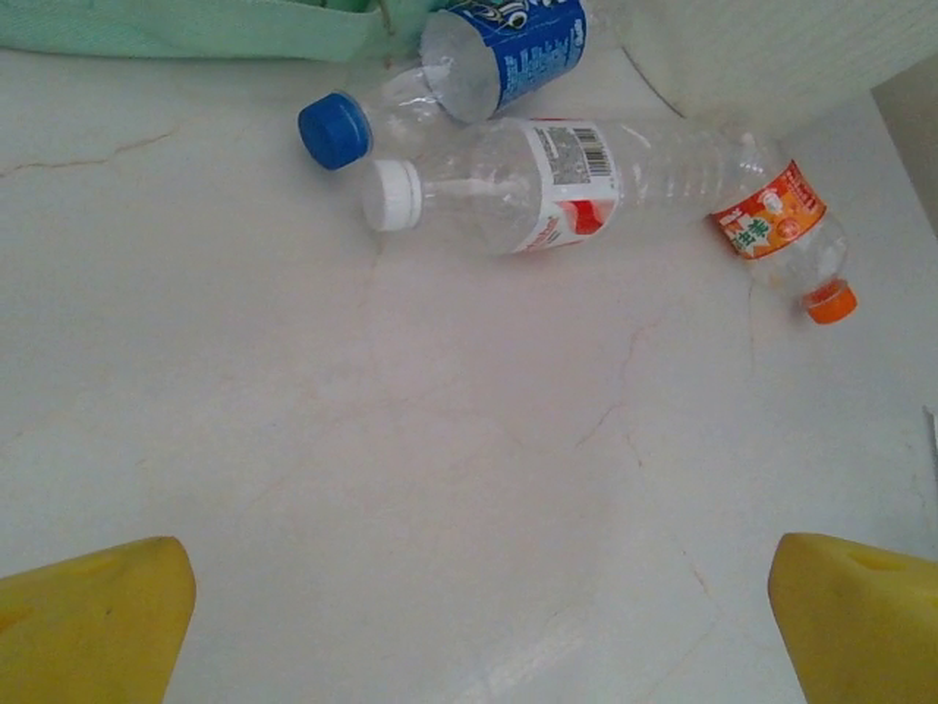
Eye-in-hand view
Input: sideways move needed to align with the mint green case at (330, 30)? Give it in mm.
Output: 67 mm left
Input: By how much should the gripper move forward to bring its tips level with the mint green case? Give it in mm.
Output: Approx. 232 mm
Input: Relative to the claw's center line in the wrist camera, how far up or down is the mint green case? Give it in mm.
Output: 91 mm up
